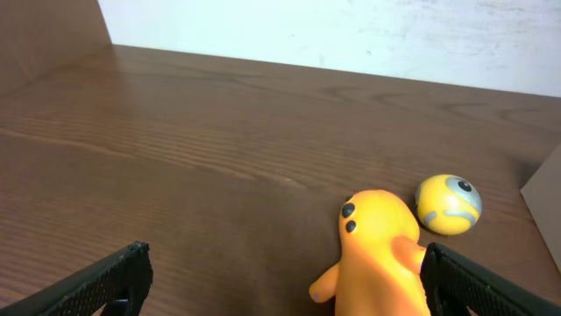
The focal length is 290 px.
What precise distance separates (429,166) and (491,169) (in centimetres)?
7.9

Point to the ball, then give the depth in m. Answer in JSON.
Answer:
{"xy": [447, 204], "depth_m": 0.253}

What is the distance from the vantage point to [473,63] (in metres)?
0.53

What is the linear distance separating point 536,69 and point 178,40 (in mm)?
708

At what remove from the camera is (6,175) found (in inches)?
12.91

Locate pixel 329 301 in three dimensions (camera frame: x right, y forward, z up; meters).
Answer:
(0.038, 0.230, -0.116)

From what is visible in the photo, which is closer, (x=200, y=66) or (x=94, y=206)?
(x=94, y=206)

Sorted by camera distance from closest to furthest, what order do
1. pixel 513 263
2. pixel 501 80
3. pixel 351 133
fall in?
pixel 513 263 → pixel 351 133 → pixel 501 80

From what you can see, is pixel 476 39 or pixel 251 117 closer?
pixel 251 117

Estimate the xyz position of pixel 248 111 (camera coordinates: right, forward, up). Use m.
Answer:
(-0.054, 0.455, 0.076)

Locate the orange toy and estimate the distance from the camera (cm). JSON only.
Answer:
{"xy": [377, 255], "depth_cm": 19.6}

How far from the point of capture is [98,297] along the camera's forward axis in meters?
0.07

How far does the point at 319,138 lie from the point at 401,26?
28.9cm

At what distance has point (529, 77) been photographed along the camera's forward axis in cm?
51.9

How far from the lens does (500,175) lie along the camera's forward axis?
14.05 inches

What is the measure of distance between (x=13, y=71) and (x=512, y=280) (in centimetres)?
75.1

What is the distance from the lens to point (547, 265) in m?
0.26

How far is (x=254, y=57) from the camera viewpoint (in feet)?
2.02

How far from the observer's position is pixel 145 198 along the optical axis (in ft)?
1.01
